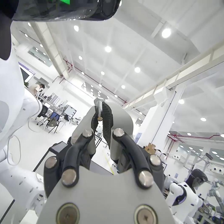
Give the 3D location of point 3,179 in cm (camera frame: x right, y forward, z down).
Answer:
(-41.0, 34.5, 25.7)

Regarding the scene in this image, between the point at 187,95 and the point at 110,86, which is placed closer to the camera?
the point at 187,95

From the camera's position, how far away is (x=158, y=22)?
355.8 centimetres

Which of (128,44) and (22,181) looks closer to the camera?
(22,181)

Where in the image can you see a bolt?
(99, 106)

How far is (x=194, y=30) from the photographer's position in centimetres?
327.8

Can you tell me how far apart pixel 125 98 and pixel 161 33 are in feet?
16.59

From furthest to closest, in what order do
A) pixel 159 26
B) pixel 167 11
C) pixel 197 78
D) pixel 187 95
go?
pixel 187 95 → pixel 197 78 → pixel 159 26 → pixel 167 11

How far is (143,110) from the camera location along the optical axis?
7256mm

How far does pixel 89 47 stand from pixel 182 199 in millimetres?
6679

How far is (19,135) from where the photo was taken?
2.64 metres

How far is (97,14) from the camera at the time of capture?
20.5 centimetres

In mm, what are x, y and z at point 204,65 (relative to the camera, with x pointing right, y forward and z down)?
(3362, 3489, -1692)

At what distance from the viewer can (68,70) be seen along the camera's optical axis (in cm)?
714.3

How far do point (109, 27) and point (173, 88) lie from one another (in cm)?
407.6

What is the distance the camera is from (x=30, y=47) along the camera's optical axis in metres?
5.41

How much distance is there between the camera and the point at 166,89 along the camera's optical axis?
501.7 centimetres

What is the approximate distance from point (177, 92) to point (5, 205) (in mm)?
6083
